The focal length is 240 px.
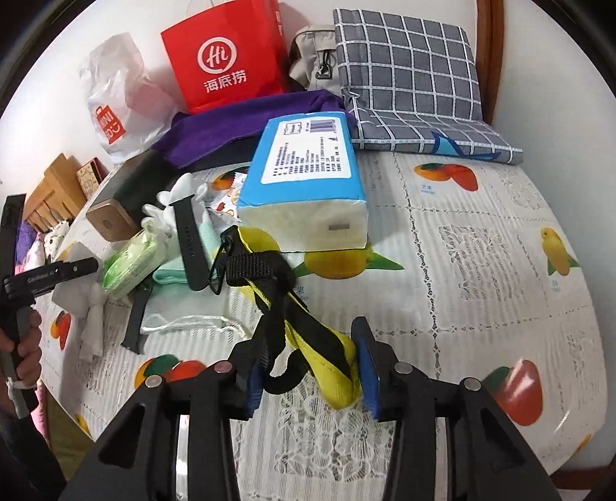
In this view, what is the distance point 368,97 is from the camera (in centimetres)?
31.4

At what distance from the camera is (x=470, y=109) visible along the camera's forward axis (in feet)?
0.967

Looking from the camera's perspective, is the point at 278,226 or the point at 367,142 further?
the point at 367,142

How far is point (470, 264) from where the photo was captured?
16.7 cm

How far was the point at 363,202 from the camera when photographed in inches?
5.83

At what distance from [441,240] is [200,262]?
0.674 ft

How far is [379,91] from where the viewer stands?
0.305 meters

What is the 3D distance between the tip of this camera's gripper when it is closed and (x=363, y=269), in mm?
68

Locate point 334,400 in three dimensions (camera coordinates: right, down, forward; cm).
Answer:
(1.0, 6.4, 9.6)

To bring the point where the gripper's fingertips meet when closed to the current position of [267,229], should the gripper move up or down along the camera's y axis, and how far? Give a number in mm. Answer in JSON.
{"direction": "up", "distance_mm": 60}

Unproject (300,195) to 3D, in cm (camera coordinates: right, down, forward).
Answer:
(-0.8, -4.3, 15.0)

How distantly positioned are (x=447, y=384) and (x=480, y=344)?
0.305 feet

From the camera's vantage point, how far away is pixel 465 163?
0.806ft

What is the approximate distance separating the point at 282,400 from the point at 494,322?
162 millimetres

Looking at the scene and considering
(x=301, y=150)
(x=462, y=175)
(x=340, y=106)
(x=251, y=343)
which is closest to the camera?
(x=251, y=343)

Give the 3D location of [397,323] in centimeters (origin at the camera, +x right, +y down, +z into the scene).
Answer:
(5.7, 4.2, 15.0)

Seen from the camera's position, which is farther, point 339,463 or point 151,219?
point 151,219

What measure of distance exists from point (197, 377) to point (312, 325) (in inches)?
2.24

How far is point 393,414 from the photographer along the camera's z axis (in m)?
0.062

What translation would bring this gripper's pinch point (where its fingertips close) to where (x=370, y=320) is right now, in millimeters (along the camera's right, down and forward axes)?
(38, 3, 25)

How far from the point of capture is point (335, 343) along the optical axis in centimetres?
10.1

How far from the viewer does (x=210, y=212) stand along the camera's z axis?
9.50 inches

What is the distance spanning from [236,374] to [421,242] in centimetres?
17.2

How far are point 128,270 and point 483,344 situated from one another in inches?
11.49

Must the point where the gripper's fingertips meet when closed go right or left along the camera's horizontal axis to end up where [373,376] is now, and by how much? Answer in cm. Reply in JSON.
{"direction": "right", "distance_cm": 2.0}

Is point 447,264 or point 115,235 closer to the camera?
point 447,264

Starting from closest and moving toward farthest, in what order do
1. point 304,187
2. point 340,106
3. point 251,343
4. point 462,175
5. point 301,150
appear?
point 251,343 → point 304,187 → point 301,150 → point 462,175 → point 340,106
